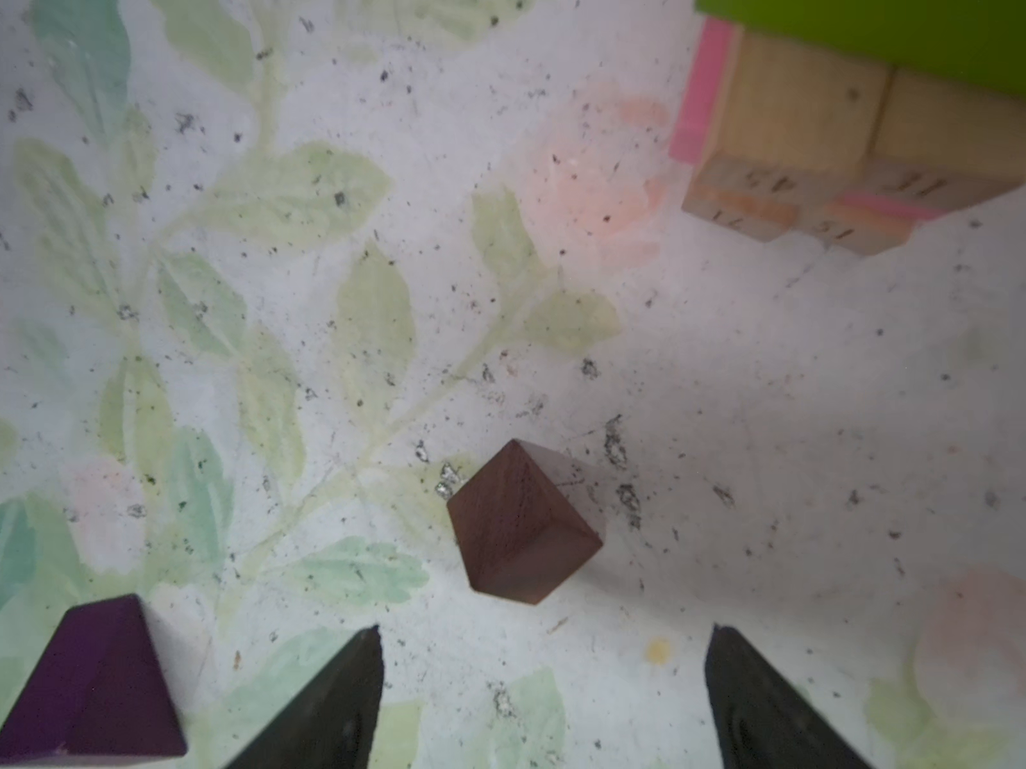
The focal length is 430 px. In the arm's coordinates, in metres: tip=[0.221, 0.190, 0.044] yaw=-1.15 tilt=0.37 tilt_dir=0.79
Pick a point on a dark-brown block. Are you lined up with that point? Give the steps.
Dark-brown block: at (521, 526)
Going straight down, the gripper lands at: (555, 580)
Offset right in the image ≈ -0.008 m
Offset up in the image ≈ 0.019 m
Image right, in the arm's axes = (cos(yaw), sin(yaw)) = (cos(-1.15), sin(-1.15)) = (0.408, -0.913)
Image up, in the arm's axes = (-sin(yaw), cos(yaw)) = (0.913, 0.408)
Move = offset right × image right + offset up × image up = -0.008 × (0.408, -0.913) + 0.019 × (0.913, 0.408) = (0.014, 0.015) m
New position = tip + move = (0.221, 0.190) + (0.014, 0.015) = (0.235, 0.205) m
Distance to move = √(0.014² + 0.015²) = 0.021 m
Lined up (within 0.02 m)? 0.021 ≥ 0.02, so no
